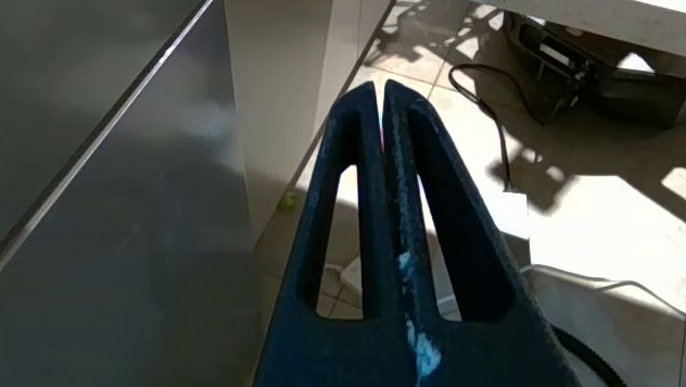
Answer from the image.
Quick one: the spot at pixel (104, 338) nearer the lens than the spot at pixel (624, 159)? Yes.
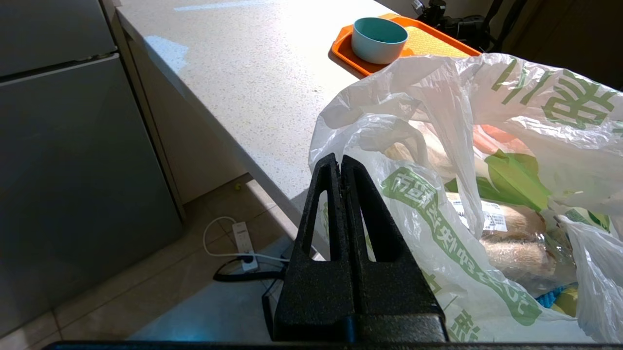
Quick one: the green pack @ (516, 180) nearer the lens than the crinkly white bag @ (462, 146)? No.
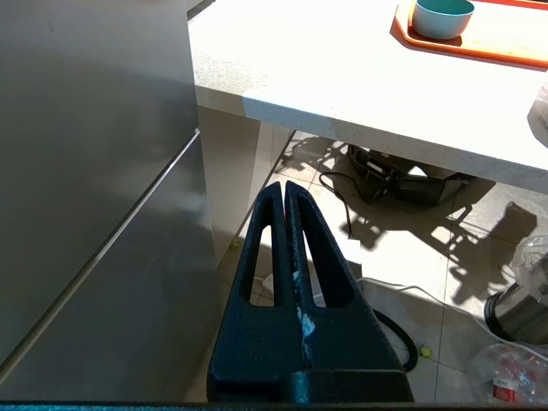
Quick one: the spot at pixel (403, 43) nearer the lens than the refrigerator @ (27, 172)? No.
